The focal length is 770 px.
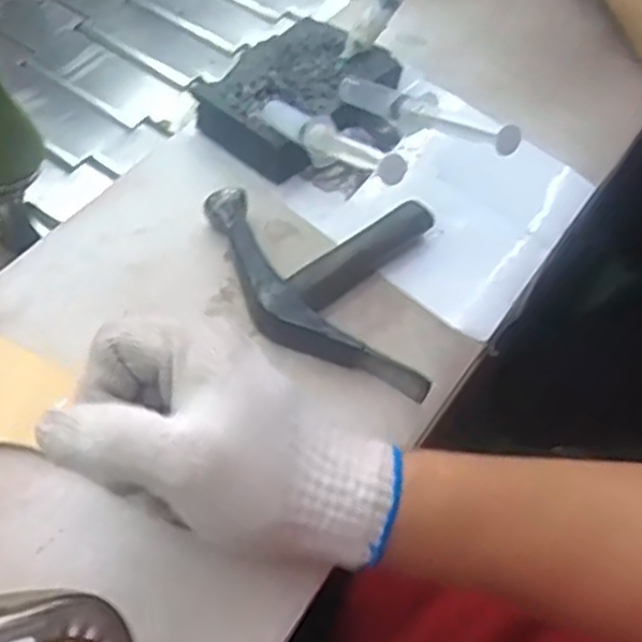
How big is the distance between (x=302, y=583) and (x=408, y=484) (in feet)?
0.272

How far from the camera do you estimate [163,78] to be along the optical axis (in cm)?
64.0

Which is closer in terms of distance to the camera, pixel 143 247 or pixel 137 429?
pixel 137 429

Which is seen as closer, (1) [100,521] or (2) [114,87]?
(1) [100,521]

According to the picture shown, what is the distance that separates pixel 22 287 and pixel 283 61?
0.783 feet

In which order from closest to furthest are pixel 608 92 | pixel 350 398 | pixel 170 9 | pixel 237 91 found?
pixel 350 398, pixel 237 91, pixel 608 92, pixel 170 9

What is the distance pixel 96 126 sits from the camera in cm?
60.0

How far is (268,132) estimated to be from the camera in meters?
0.482

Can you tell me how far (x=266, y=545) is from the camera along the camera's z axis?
1.045 ft

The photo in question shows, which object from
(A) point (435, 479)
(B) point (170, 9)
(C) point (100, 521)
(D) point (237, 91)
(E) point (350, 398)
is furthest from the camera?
(B) point (170, 9)

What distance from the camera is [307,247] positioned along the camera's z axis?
1.578 feet

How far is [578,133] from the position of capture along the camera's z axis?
61.5cm

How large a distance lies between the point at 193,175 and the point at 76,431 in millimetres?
258

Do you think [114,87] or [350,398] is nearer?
[350,398]

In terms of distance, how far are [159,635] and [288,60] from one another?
14.86 inches

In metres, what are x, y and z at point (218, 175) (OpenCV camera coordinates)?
(-0.068, -0.096, 0.504)

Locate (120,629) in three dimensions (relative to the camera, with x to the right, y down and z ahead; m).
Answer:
(-0.074, 0.114, 0.281)

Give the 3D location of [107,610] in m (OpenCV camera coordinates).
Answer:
(-0.080, 0.108, 0.282)

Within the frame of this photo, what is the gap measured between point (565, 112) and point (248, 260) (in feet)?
1.048

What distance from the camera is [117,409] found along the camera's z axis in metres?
0.295

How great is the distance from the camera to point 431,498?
0.322 meters

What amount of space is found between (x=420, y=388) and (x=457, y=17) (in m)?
0.390

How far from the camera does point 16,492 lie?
1.211 ft
